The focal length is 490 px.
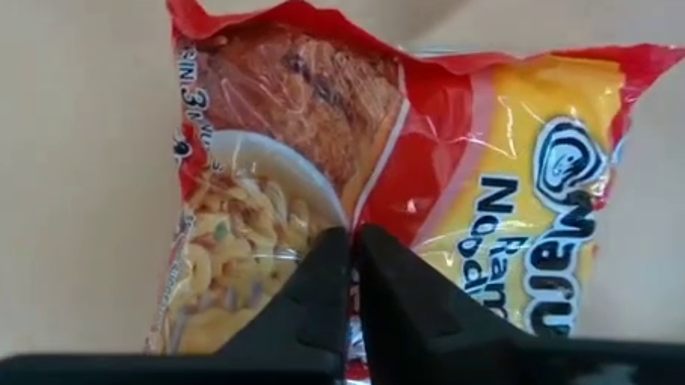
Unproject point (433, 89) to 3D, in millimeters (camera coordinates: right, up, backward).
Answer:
(19, 22, -106)

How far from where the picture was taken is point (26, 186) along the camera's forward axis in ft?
0.421

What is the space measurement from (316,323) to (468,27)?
93 mm

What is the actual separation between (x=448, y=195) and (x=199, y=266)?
2.16 inches

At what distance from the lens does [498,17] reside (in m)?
0.126

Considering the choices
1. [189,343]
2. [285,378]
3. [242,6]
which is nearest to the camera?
[285,378]

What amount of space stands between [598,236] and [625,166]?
19mm

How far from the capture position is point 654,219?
0.444 feet

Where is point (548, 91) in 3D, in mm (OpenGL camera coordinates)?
(44, 22, -108)

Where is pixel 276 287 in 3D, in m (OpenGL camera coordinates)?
(-0.013, -0.019, -0.099)

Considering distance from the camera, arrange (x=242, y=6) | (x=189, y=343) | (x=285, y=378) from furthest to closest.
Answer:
(x=242, y=6)
(x=189, y=343)
(x=285, y=378)

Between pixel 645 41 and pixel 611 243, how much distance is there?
2.08 inches

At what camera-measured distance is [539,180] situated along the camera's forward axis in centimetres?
11.0

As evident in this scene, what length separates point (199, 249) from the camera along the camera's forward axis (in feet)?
0.331

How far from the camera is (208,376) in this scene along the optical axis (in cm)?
3.5

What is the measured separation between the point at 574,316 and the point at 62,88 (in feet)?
0.466

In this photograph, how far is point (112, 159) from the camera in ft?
0.420

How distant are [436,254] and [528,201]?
2.3 cm

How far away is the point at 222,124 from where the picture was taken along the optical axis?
4.06 inches

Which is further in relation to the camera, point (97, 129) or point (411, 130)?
point (97, 129)

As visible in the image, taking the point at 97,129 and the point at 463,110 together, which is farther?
the point at 97,129

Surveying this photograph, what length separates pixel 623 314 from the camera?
139mm

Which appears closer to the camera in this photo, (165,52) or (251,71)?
(251,71)
